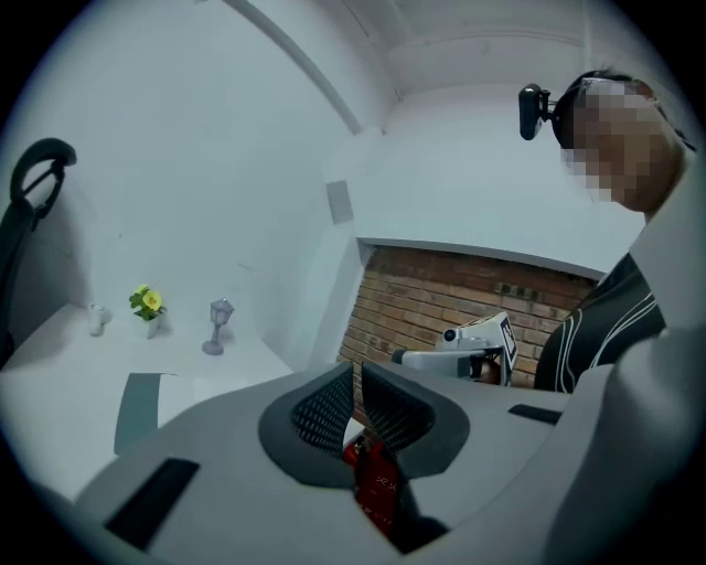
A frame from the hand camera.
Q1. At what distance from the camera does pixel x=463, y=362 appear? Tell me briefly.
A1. Pixel x=463, y=362 sits about 134 millimeters away.

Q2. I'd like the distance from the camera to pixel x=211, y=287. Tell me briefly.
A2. That's 503 millimeters.

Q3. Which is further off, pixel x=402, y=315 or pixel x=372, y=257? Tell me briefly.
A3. Pixel x=372, y=257 is further away.

